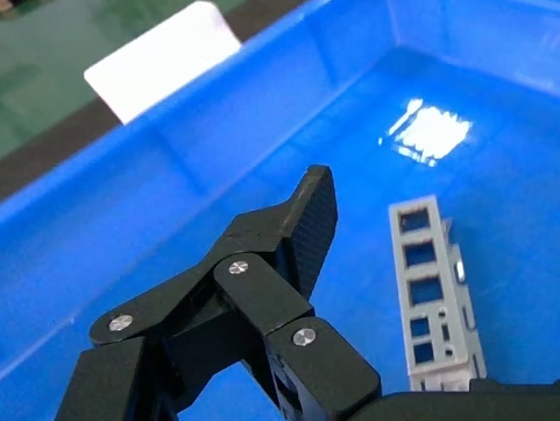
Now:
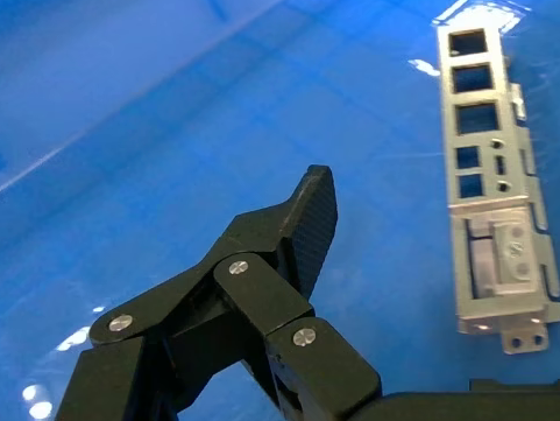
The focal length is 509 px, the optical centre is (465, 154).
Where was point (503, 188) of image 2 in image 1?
[449, 353]
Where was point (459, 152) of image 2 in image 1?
[412, 323]
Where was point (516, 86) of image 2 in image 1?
[455, 247]
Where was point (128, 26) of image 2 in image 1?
[120, 214]
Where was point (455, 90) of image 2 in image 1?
[407, 265]
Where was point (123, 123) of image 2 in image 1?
[114, 298]
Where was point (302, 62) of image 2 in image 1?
hidden
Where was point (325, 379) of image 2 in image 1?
on the gripper
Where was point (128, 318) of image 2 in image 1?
on the gripper
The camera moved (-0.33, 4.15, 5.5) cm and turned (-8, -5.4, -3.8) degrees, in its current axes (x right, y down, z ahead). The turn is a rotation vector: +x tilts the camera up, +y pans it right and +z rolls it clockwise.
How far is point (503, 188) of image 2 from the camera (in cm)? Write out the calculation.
Same point in image 1: (449, 353)
Lens distortion: small
With the camera's turn undone = (449, 353) rotated by (8, 5.4, 3.8) degrees = (486, 275)
Shift in y = 275 - 188 = 87 px
Pixels from centre = 275 - 154 = 121 px
Depth = (focal length · move down - pixels from centre · move ahead) / shift = (509 · 4.15 - 121 · 5.5) / 87 = (2112.35 - 665.5) / 87 = 1446.85 / 87 = 16.6 cm
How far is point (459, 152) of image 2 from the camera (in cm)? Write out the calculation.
Same point in image 1: (412, 323)
Lens distortion: small
With the camera's turn undone = (412, 323) rotated by (8, 5.4, 3.8) degrees = (453, 244)
Shift in y = 244 - 152 = 92 px
Pixels from centre = 244 - 154 = 90 px
Depth = (focal length · move down - pixels from centre · move ahead) / shift = (509 · 4.15 - 90 · 5.5) / 92 = (2112.35 - 495) / 92 = 1617.35 / 92 = 17.6 cm
